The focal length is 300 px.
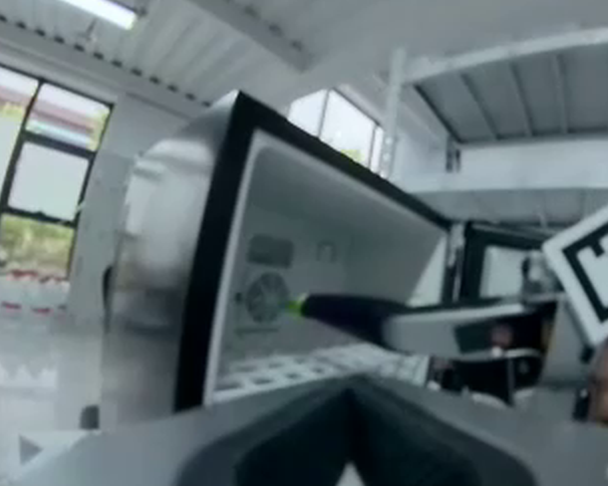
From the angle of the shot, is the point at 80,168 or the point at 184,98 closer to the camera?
the point at 80,168

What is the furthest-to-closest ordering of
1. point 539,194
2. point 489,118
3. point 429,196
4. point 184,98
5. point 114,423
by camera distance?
point 184,98 → point 489,118 → point 429,196 → point 539,194 → point 114,423

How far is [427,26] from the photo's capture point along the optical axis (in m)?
1.562

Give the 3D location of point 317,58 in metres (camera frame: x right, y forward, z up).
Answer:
(0.086, 2.271, 1.548)

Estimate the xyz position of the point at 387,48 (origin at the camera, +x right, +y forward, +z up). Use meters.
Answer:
(0.558, 1.815, 1.369)

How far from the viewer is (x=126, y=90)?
3.031 meters

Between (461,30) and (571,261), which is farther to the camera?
(461,30)

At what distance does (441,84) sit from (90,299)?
11.324 feet

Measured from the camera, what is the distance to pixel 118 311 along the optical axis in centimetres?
34.8

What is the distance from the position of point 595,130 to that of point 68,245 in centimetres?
443.5

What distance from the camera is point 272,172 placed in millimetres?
285

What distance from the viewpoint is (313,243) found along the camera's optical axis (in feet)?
1.780

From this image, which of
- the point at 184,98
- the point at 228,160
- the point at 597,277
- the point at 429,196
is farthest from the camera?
the point at 184,98

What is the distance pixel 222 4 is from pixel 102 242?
2464 mm

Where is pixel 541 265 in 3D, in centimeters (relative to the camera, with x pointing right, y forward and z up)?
(17.7, 18.5, -1.9)

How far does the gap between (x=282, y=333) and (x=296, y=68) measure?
7.964 feet

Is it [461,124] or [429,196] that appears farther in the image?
[461,124]

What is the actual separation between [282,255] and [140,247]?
23.5 cm

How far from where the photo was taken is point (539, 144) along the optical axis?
41.22 inches

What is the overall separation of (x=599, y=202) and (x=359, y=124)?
475.5cm

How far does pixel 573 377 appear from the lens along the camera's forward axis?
122mm

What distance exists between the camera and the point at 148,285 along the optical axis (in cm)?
26.1

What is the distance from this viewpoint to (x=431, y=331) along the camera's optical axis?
0.601 feet
